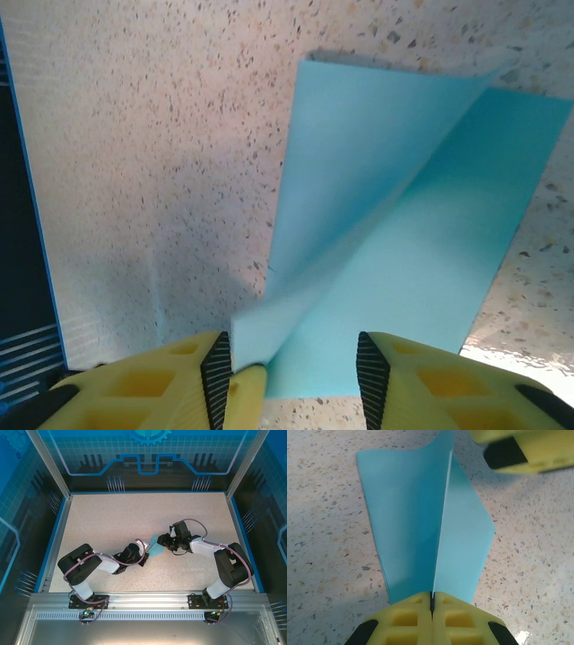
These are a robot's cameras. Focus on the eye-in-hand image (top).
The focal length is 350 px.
Which way, and how far, should the hand shift sideways to be centered on the sheet @ (x=404, y=243)?
A: left by 4.0 cm
B: right by 4.0 cm

B: right by 4.0 cm

